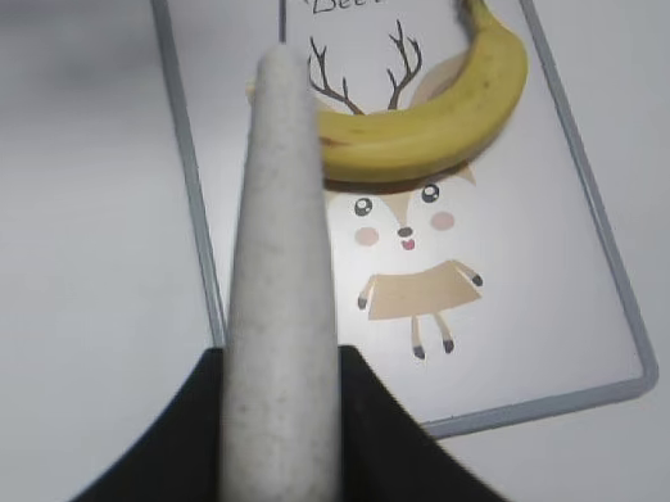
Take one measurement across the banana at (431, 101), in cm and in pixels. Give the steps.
Actual size ≈ 12.5 cm
Edge pixels: (345, 180), (510, 31)
Size in the image = √((510 - 345)² + (180 - 31)²) = 222 px
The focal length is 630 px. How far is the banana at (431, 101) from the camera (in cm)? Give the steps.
Distance = focal length · actual size / size in the image = 630 · 12.5 / 222 = 35.5 cm
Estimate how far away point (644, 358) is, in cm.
33.0
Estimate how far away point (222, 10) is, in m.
0.384
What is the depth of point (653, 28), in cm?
37.7
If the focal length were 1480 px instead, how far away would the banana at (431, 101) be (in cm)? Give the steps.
Distance = focal length · actual size / size in the image = 1480 · 12.5 / 222 = 83.3 cm
